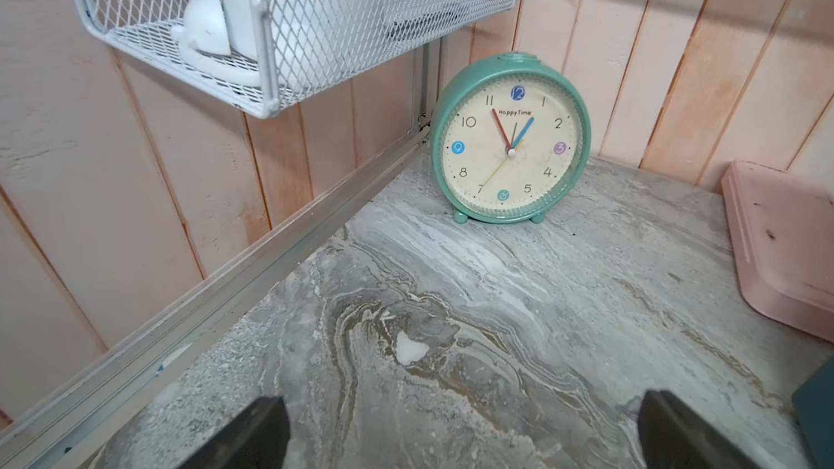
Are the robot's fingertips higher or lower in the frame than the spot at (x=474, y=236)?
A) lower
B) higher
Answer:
A
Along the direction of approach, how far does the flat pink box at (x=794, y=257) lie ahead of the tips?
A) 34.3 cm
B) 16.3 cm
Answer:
B
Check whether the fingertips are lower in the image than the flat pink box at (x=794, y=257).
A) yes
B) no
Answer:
A
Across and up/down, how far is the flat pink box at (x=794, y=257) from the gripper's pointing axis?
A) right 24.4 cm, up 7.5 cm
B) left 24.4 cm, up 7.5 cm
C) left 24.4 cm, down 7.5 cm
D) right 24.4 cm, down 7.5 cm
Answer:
D
